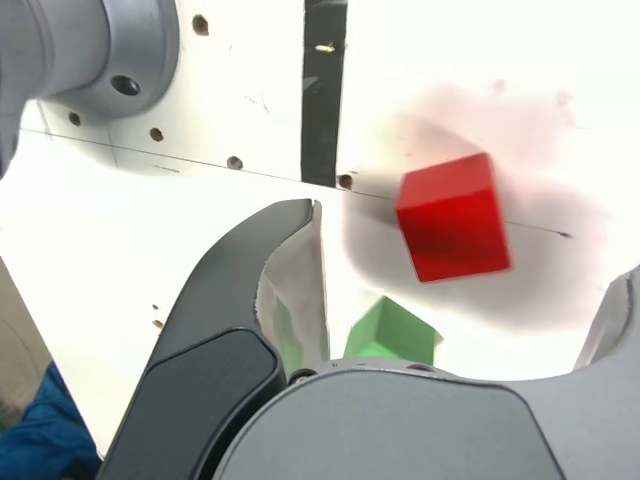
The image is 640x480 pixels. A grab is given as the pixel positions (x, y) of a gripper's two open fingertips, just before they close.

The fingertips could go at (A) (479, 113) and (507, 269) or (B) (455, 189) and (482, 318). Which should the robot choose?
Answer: A

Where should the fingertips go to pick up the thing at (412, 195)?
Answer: [[391, 220], [526, 192]]

